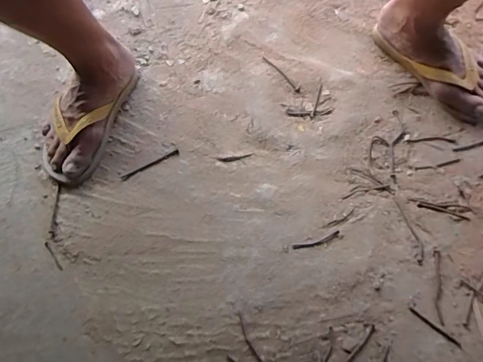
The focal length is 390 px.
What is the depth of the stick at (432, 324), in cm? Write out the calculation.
Opposite edges: (408, 307), (461, 346)
True size ≈ 8.7 cm
Size in pixels = √((461 - 408)² + (346 - 307)²) = 66 px
Distance = focal length × true size / size in pixels = 390 × 8.7 / 66 = 51.4 cm
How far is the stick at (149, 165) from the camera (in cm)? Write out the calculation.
Opposite edges: (120, 179), (178, 150)
True size ≈ 10.3 cm
Size in pixels = √((178 - 120)² + (179 - 150)²) = 65 px
Distance = focal length × true size / size in pixels = 390 × 10.3 / 65 = 61.8 cm
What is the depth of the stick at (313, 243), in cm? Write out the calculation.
Opposite edges: (292, 248), (339, 233)
True size ≈ 7.2 cm
Size in pixels = √((339 - 292)² + (248 - 233)²) = 49 px
Distance = focal length × true size / size in pixels = 390 × 7.2 / 49 = 57.3 cm
